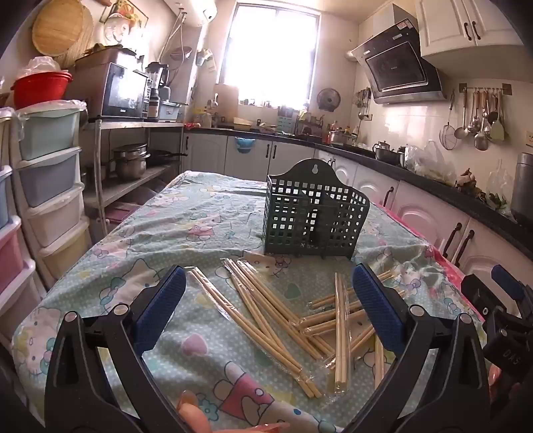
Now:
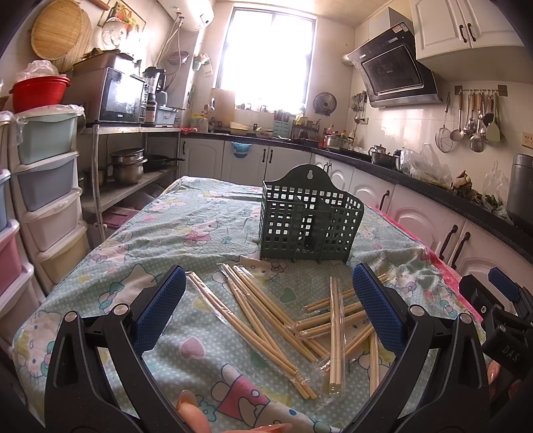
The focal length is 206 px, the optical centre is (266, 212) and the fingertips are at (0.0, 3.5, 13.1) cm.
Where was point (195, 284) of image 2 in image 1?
[198, 279]
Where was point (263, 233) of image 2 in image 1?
[267, 228]
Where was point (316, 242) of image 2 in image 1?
[320, 238]
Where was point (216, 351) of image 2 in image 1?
[219, 348]
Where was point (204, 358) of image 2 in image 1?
[207, 356]
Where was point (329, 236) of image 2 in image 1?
[334, 231]
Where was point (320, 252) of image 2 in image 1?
[325, 248]
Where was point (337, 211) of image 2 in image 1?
[342, 206]
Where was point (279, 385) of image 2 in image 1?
[283, 383]
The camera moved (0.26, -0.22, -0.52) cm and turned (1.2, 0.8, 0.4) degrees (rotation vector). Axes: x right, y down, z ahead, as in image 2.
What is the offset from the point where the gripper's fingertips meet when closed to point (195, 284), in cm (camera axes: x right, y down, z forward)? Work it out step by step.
In image 1: (198, 279)
Lens distortion: small
Without the rotation = (198, 279) rotated by (-1.2, -0.8, -0.4) degrees = (195, 285)
Parallax in y = 285 − 284 = 1 px, too small to triangulate
Depth ≈ 25.7 cm
Right of the camera ≈ -9.6 cm
Down from the camera ≈ 9.8 cm
Offset = (right, down, depth) − fingertips = (-9.6, 9.8, 25.7) − (0.0, 3.5, 13.1) = (-9.6, 6.3, 12.6) cm
Would the fingertips close on that exact spot? no
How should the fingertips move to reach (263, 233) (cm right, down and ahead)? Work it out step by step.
In image 1: (267, 228)
Lens distortion: small
Without the rotation = (267, 228) rotated by (-1.2, -0.8, -0.4) degrees = (264, 232)
Parallax in x = 264 − 263 = 1 px, too small to triangulate
Depth ≈ 33.4 cm
Right of the camera = (x − centre x) × depth ÷ focal length = (263 − 266) × 33.4 ÷ 206 = -0.5 cm
Down from the camera = (y − centre y) × depth ÷ focal length = (233 − 212) × 33.4 ÷ 206 = 3.4 cm
Offset = (right, down, depth) − fingertips = (-0.5, 3.4, 33.4) − (0.0, 3.5, 13.1) = (-0.5, -0.1, 20.3) cm
Would the fingertips close on that exact spot? no
